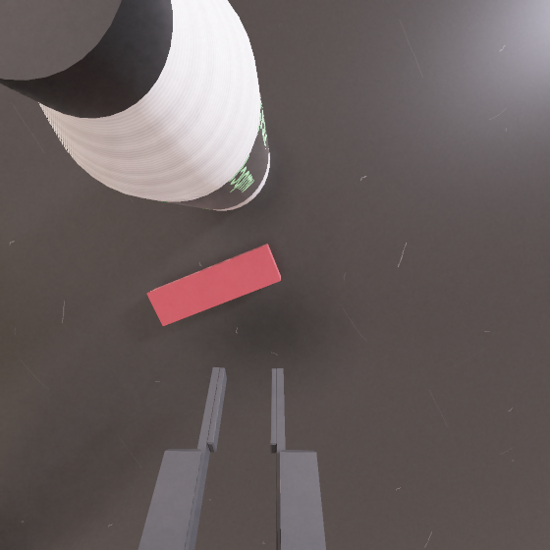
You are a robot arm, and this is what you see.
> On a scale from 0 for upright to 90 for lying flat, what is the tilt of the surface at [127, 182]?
approx. 30 deg
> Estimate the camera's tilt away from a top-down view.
approx. 11 deg
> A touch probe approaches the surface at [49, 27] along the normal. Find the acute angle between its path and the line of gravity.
approx. 0 deg
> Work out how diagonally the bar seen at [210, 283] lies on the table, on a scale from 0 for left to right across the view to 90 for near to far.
approx. 22 deg
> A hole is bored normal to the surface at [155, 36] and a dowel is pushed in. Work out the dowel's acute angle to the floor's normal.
approx. 90 deg
